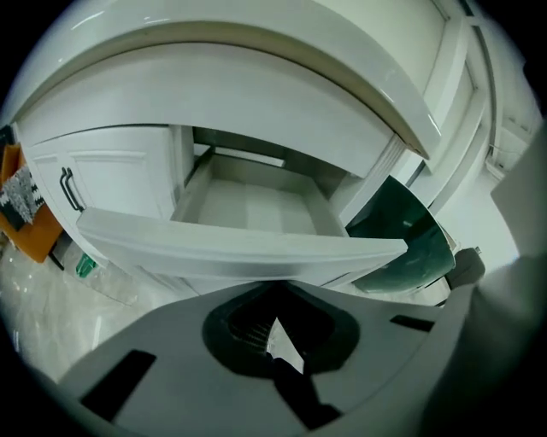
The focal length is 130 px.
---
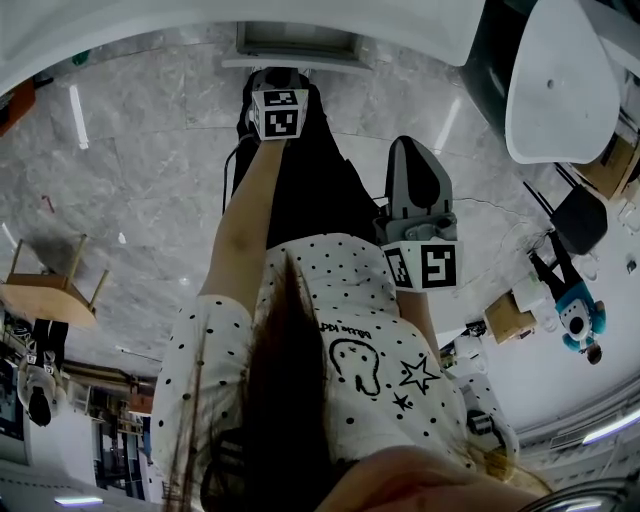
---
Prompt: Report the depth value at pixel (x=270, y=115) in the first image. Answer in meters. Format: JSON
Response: {"answer_m": 0.114}

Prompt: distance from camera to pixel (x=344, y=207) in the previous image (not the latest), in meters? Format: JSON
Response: {"answer_m": 0.220}

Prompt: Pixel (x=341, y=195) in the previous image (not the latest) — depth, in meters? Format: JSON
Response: {"answer_m": 0.224}

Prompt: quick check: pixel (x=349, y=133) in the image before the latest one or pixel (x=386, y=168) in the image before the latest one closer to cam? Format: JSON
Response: {"answer": "pixel (x=349, y=133) in the image before the latest one"}

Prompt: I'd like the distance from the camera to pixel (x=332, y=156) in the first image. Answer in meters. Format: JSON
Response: {"answer_m": 0.154}

